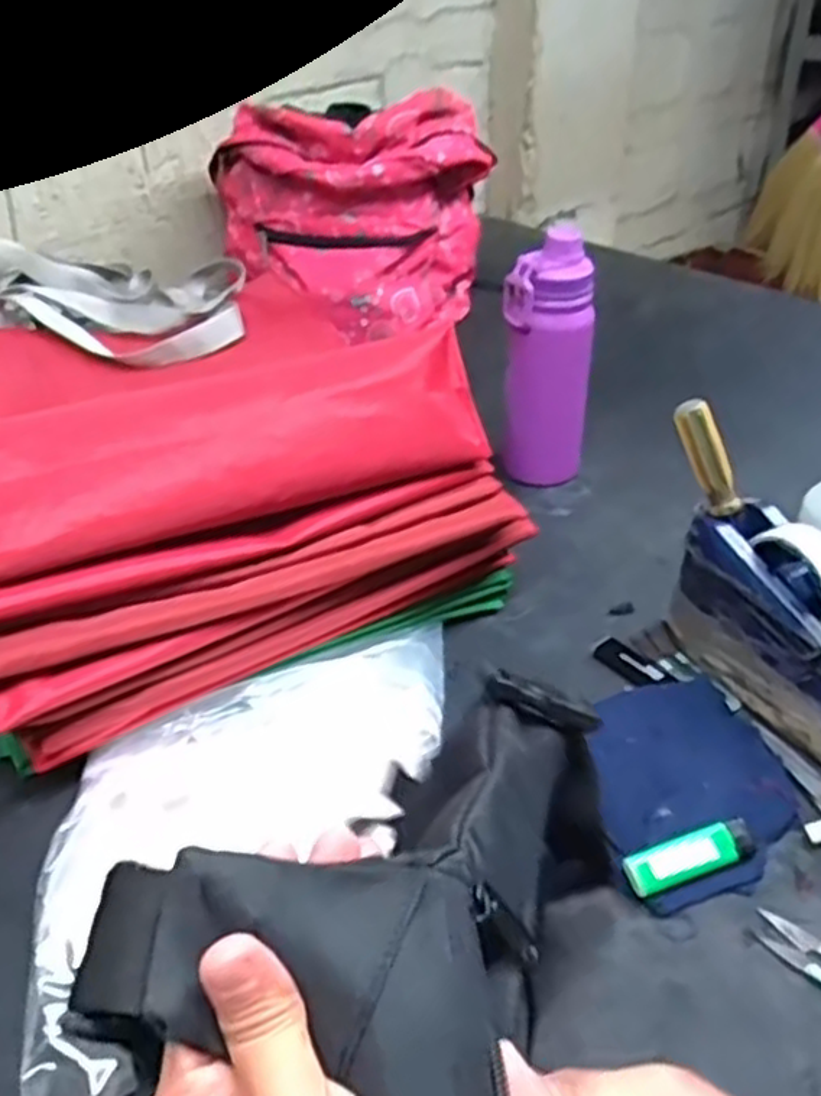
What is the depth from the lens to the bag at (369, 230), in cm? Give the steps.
Edges: (208, 166), (494, 166)
Actual size parallel to the image plane ≈ 35.1 cm
Size in the image = 494 - 208 = 286 px
Focal length ≈ 910 px
Depth = focal length · actual size / size in the image = 910 · 35.1 / 286 = 111.7 cm
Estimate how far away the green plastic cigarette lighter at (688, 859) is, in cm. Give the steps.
Edges: (627, 882), (750, 834)
Actual size parallel to the image plane ≈ 7.8 cm
Size in the image = √((750 - 627)² + (882 - 834)²) = 132 px
Depth = focal length · actual size / size in the image = 910 · 7.8 / 132 = 53.8 cm
